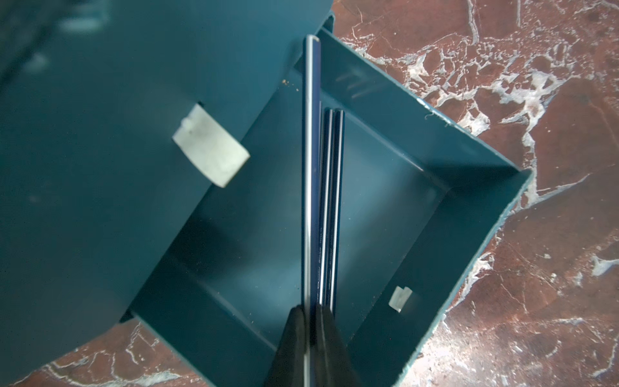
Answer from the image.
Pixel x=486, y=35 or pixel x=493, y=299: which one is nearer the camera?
Pixel x=493, y=299
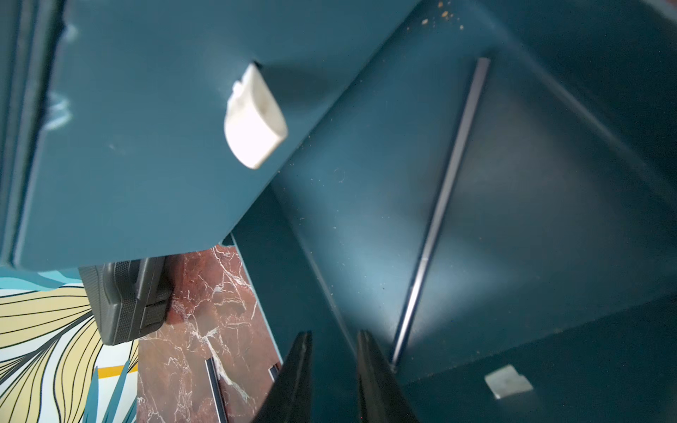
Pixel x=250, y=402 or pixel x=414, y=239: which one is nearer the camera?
Pixel x=414, y=239
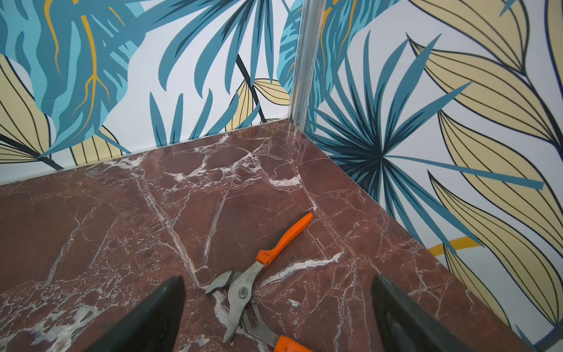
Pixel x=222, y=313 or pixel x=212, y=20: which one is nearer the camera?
Pixel x=222, y=313
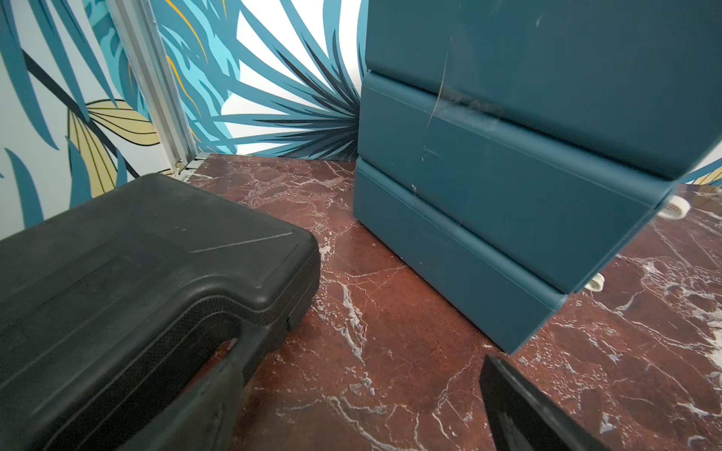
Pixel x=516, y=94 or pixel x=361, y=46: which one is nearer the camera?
Pixel x=516, y=94
